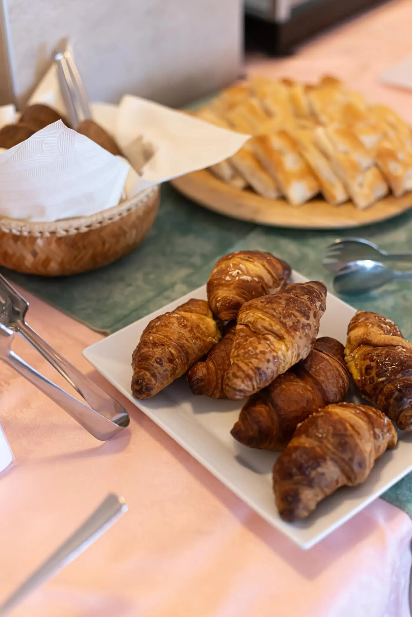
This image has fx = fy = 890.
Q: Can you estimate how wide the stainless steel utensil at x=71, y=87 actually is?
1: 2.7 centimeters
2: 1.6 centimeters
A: 1: 2.7 centimeters
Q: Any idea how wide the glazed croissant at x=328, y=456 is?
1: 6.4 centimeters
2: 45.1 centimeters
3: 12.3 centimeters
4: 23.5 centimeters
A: 1: 6.4 centimeters
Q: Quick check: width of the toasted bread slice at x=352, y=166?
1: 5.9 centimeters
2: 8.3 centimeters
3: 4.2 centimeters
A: 3: 4.2 centimeters
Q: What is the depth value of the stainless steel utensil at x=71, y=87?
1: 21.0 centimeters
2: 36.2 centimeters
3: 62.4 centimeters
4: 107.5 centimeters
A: 4: 107.5 centimeters
